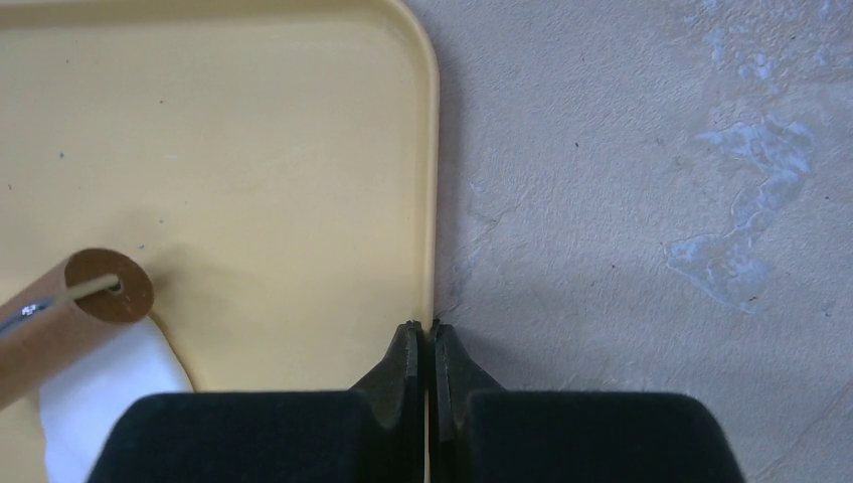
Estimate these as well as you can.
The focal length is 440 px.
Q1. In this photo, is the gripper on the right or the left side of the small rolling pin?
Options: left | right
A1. right

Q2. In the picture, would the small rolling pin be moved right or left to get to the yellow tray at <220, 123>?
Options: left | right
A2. right

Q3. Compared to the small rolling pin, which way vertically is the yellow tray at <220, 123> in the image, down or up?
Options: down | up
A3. up

